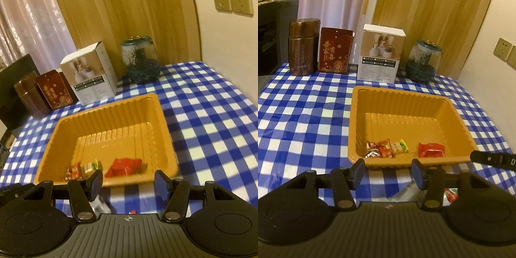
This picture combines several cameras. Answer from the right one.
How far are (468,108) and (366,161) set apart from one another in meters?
0.495

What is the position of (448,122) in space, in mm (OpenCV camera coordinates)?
(166, -18, 380)

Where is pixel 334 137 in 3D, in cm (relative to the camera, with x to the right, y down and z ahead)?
(-11.4, 1.8, 30.6)

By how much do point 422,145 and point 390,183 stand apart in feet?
0.367

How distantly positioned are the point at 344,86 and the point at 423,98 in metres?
0.246

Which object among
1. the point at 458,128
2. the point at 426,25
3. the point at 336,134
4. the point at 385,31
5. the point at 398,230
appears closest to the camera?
the point at 398,230

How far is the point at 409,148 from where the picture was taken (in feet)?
1.099

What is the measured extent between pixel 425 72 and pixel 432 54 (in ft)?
0.247

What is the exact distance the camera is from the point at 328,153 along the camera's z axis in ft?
0.908

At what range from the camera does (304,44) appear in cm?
36.0

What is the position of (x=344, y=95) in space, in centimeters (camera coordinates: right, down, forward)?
(-12.4, -9.9, 41.2)

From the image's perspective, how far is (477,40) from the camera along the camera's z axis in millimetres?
541

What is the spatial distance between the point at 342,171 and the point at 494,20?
80.5cm

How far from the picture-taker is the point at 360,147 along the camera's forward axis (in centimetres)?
27.9

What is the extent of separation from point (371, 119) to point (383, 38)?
251 mm

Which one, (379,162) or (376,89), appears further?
(376,89)

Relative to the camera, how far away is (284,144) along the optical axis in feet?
0.834

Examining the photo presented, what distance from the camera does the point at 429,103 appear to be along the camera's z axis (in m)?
0.397

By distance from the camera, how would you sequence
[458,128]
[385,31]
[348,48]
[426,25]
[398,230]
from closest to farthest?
[398,230]
[458,128]
[385,31]
[348,48]
[426,25]

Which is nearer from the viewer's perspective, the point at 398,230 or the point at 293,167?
the point at 398,230

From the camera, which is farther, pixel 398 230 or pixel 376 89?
pixel 376 89

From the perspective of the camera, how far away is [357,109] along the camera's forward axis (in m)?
0.303

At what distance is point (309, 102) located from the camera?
35.6 centimetres
